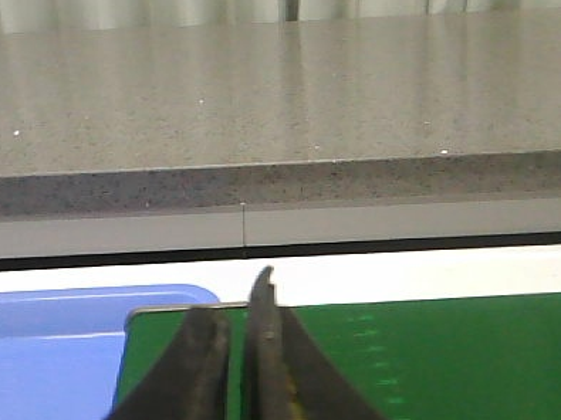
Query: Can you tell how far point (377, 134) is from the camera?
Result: About 66.2 cm.
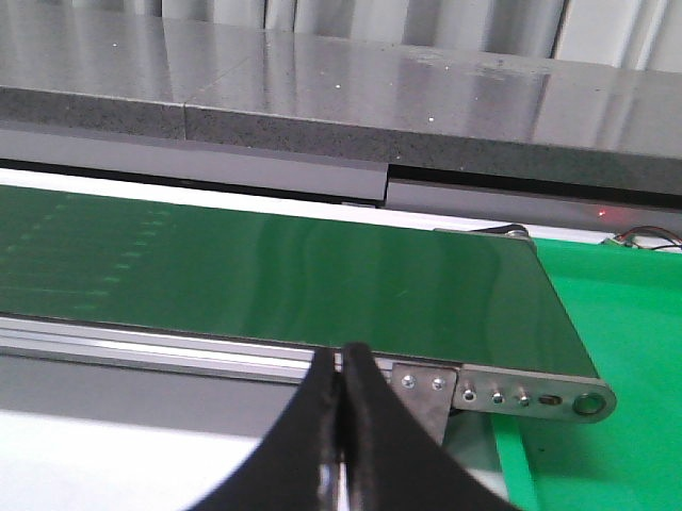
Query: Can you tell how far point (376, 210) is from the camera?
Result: About 59.8 cm.
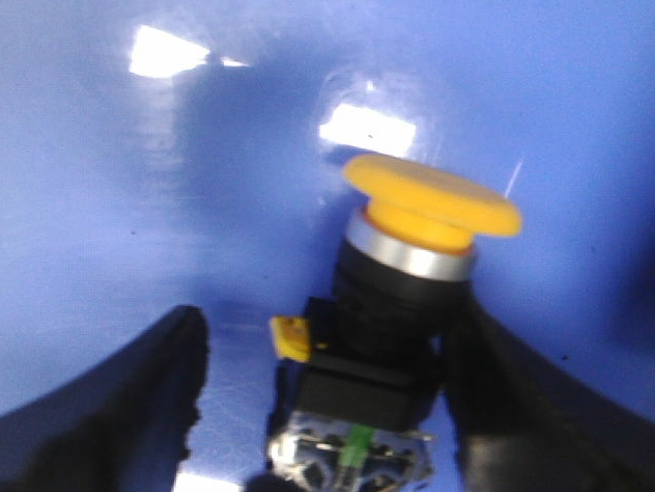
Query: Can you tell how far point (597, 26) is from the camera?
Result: About 12.0 cm.
